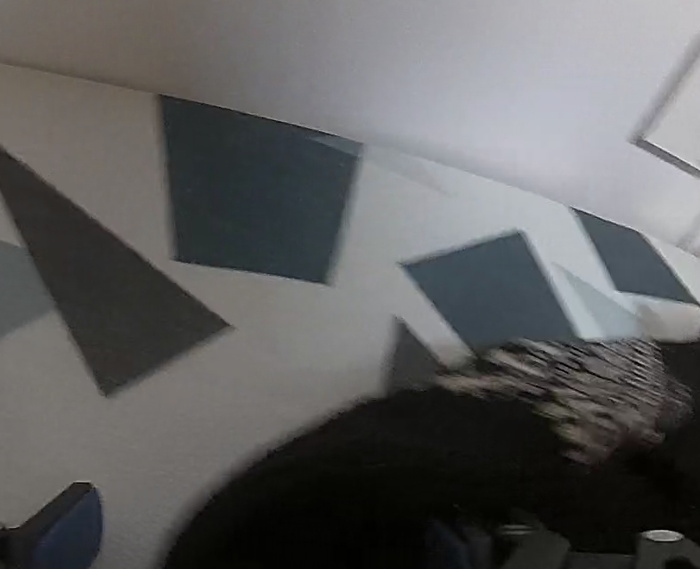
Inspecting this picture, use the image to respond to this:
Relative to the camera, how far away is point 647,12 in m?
0.345

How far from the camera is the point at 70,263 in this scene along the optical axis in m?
0.208

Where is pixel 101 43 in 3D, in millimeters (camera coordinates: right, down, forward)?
(-115, -118, 286)

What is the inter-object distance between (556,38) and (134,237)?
260 mm

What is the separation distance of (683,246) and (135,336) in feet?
1.523

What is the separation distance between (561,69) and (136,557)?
340mm

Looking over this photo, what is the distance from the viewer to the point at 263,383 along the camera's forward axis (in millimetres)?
210

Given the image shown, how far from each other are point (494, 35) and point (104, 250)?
0.786 feet

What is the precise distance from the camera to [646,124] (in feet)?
1.331

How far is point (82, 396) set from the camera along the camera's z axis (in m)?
0.175

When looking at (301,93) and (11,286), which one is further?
(301,93)

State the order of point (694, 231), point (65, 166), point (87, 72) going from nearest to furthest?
point (65, 166) < point (87, 72) < point (694, 231)

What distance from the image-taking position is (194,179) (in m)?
0.269

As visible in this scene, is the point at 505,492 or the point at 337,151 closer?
the point at 505,492

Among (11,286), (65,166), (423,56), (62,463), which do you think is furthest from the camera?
(423,56)

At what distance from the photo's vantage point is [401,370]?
9.56 inches

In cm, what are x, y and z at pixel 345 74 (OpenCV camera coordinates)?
(0.0, -11.0, 33.6)

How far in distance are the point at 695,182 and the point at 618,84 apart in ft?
0.430

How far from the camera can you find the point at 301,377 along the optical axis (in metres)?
0.219

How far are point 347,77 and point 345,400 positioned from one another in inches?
7.42

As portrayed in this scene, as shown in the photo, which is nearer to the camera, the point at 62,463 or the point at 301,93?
the point at 62,463

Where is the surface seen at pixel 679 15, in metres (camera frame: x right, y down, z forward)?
(0.208, -0.167, 0.351)

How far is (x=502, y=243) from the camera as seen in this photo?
0.348m
